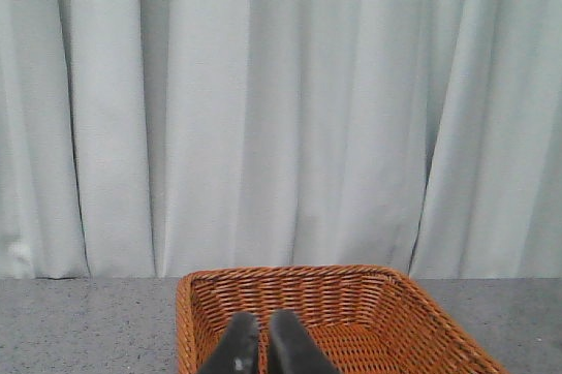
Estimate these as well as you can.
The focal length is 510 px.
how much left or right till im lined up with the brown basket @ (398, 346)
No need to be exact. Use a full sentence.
The left-right offset of the brown basket @ (398, 346) with respect to the end effector is 14 cm right.

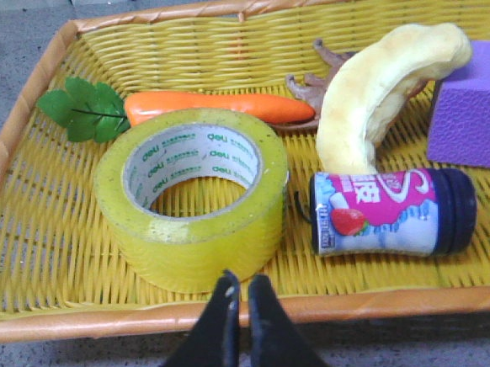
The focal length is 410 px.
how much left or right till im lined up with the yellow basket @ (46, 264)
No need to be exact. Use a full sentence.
The left-right offset of the yellow basket @ (46, 264) with respect to the end effector is 11 cm left.

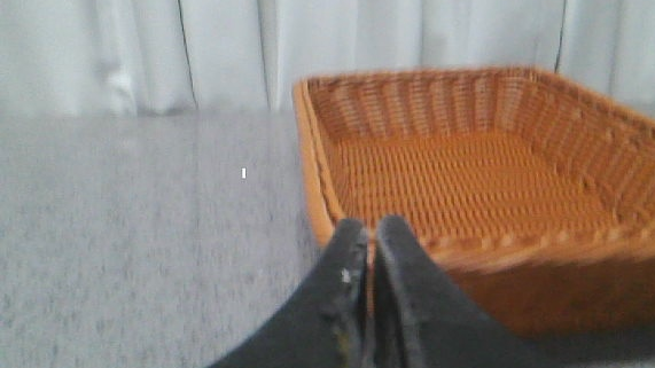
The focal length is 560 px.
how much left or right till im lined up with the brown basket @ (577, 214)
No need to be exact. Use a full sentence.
The left-right offset of the brown basket @ (577, 214) with respect to the end effector is 14 cm right.

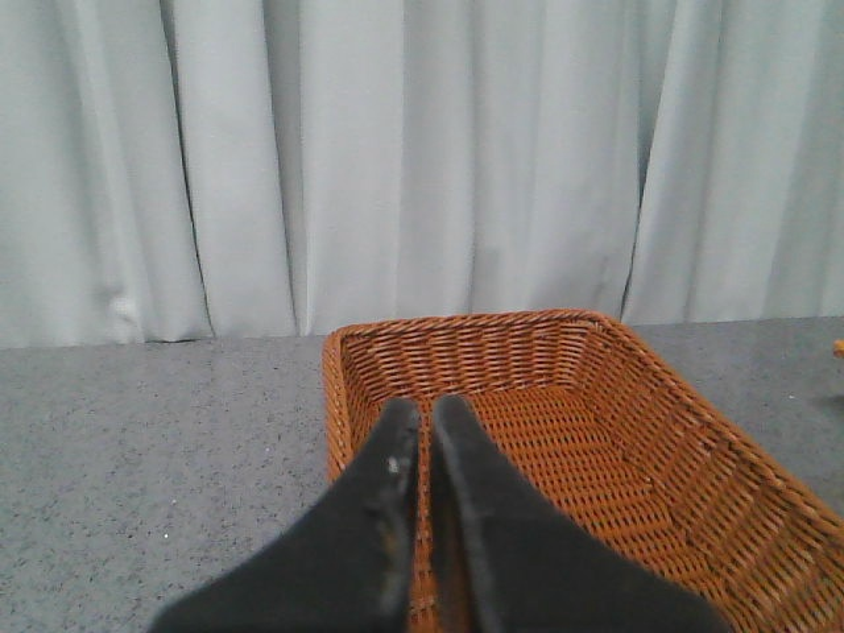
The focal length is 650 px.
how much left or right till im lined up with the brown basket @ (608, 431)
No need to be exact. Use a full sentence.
The left-right offset of the brown basket @ (608, 431) with respect to the end effector is 14 cm right.

